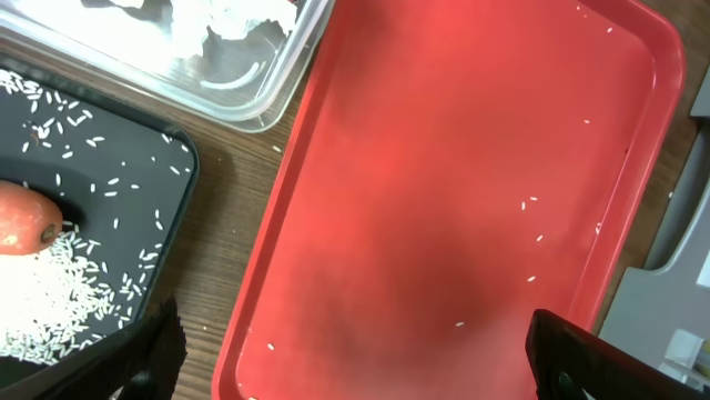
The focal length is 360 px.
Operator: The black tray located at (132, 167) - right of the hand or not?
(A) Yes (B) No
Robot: (B) No
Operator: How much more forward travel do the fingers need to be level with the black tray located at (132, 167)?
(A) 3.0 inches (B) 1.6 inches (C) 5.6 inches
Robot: (C) 5.6 inches
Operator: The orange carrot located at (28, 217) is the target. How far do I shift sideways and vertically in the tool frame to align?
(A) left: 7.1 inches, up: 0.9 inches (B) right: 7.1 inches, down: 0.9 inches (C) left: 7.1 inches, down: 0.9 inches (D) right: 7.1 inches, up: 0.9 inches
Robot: (C) left: 7.1 inches, down: 0.9 inches
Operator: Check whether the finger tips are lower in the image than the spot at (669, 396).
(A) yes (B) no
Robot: (B) no
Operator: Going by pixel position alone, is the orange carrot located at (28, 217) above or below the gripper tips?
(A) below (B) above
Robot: (B) above
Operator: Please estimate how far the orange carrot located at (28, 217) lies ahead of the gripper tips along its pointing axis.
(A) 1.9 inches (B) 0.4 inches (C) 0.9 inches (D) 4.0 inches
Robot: (D) 4.0 inches
